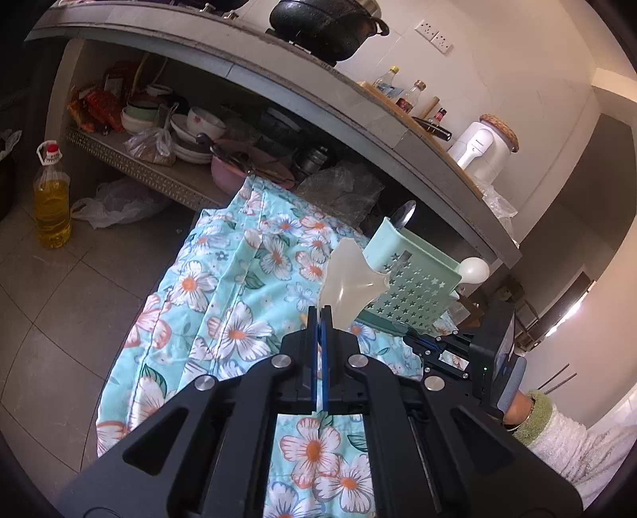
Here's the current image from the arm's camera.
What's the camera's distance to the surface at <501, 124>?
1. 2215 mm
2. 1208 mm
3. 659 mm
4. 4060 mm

3. 659 mm

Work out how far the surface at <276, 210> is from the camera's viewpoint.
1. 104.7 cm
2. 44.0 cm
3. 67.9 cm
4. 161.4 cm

2. 44.0 cm

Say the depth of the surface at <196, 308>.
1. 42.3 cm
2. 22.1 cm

2. 22.1 cm

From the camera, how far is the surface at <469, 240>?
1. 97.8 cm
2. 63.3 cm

2. 63.3 cm

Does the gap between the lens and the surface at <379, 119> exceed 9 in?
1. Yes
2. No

1. Yes

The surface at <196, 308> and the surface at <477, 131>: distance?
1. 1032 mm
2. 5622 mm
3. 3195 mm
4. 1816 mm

1. 1032 mm

